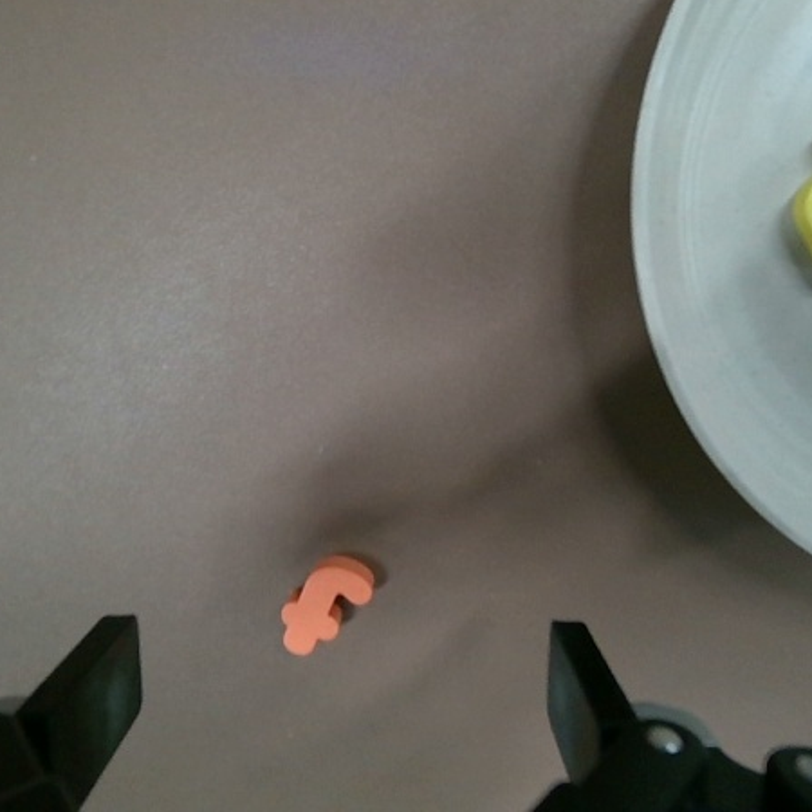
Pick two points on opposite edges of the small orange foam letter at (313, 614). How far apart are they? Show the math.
Actual size ≈ 3.3 cm
Opposite edges: (285, 646), (360, 563)
Apparent size = √((360 - 285)² + (646 - 563)²) = 112 px
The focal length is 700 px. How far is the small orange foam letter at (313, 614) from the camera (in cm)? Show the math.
Depth = focal length × actual size / apparent size = 700 × 3.3 / 112 = 20.6 cm
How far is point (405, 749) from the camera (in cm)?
21.0
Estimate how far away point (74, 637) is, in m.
0.21
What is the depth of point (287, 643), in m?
0.20
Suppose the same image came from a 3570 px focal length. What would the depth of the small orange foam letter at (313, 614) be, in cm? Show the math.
Depth = focal length × actual size / apparent size = 3570 × 3.3 / 112 = 105.2 cm
